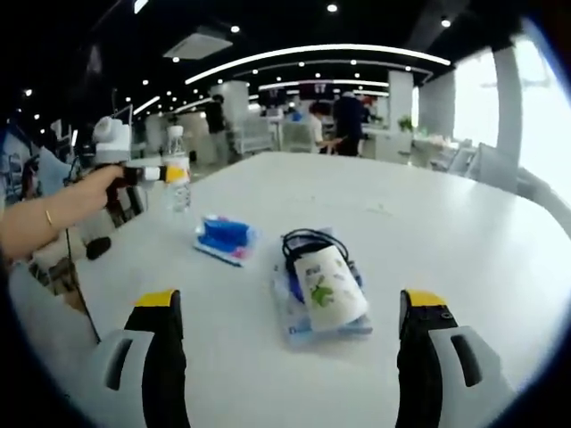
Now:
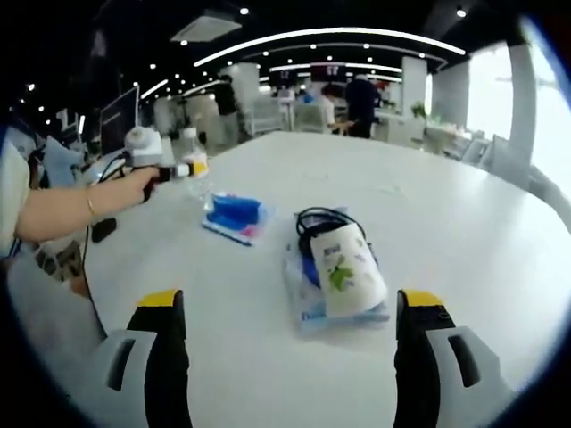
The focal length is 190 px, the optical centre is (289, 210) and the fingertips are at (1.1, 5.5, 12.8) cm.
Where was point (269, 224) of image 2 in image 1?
[258, 246]
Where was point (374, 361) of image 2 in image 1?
[360, 370]
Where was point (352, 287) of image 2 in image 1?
[333, 303]
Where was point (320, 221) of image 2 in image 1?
[306, 242]
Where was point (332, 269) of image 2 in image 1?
[313, 288]
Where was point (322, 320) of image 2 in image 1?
[308, 334]
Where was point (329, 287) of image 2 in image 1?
[312, 304]
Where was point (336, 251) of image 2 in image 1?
[317, 272]
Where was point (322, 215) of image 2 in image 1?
[307, 236]
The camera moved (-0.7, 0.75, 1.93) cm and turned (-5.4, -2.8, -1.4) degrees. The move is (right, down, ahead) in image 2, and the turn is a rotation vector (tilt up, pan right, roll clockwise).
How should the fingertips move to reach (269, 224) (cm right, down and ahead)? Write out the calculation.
Match in image 1: (258, 246)
Lens distortion: small
With the camera's turn undone = (258, 246) rotated by (5.4, 2.8, 1.4) degrees = (267, 227)
Shift in y = 227 − 224 = 3 px, too small to triangulate
Estimated depth ≈ 34.2 cm
Right of the camera ≈ -3.6 cm
Down from the camera ≈ 2.7 cm
From the fingertips = (right, down, depth) − fingertips = (-3.6, 2.7, 34.2) − (1.1, 5.5, 12.8) = (-4.7, -2.8, 21.4) cm
Would the fingertips close on that exact spot? no
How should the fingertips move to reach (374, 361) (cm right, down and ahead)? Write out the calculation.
Match in image 1: (360, 370)
Lens distortion: too large to triangulate
Estimated depth ≈ 13.5 cm
Right of the camera ≈ 8.9 cm
Down from the camera ≈ 15.9 cm
From the fingertips = (right, down, depth) − fingertips = (8.9, 15.9, 13.5) − (1.1, 5.5, 12.8) = (7.8, 10.4, 0.7) cm
Would the fingertips close on that exact spot? no
